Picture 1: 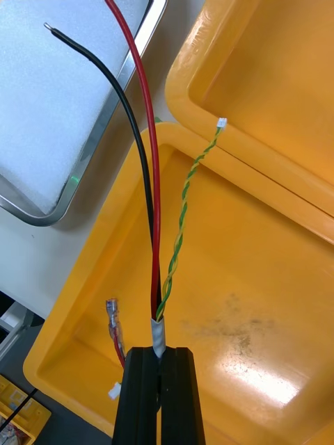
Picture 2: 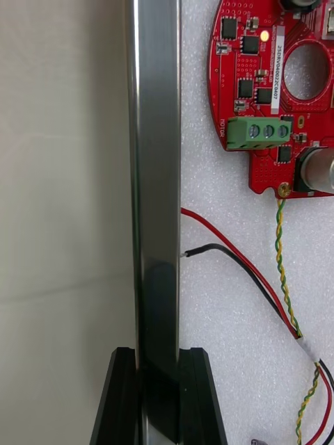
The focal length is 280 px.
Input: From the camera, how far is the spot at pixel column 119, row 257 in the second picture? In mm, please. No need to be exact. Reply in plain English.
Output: I'd say 136 mm.
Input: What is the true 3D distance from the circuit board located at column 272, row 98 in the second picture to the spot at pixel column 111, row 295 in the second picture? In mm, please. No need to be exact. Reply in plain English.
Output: Roughly 127 mm.
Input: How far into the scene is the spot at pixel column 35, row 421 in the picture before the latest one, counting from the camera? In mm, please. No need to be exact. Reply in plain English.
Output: About 1468 mm.
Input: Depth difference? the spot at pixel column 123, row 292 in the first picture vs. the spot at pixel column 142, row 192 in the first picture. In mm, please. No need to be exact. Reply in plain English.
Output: Just about 66 mm.
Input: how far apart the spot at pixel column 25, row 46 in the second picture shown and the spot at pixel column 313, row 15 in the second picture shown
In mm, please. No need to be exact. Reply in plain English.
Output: I get 132 mm.
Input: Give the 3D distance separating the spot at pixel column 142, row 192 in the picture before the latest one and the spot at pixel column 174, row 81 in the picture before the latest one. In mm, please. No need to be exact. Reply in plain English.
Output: I get 97 mm.
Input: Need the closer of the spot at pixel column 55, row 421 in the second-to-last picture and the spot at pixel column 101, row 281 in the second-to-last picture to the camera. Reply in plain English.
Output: The spot at pixel column 101, row 281 in the second-to-last picture is closest.
